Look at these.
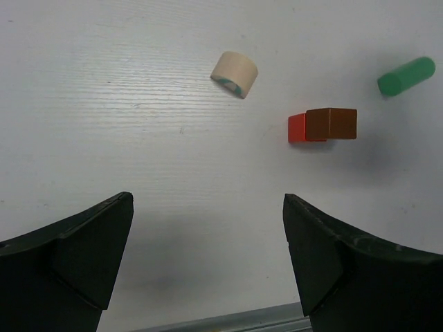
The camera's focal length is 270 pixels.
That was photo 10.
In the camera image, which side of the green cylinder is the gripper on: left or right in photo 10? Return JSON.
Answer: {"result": "left"}
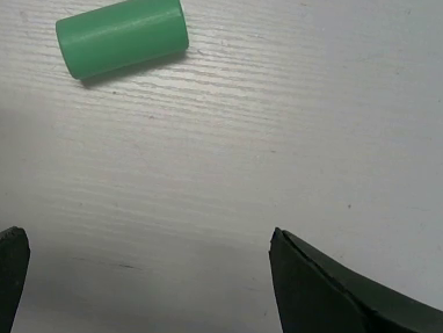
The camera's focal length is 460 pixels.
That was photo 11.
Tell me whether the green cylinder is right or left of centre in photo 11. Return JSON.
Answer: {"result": "left"}
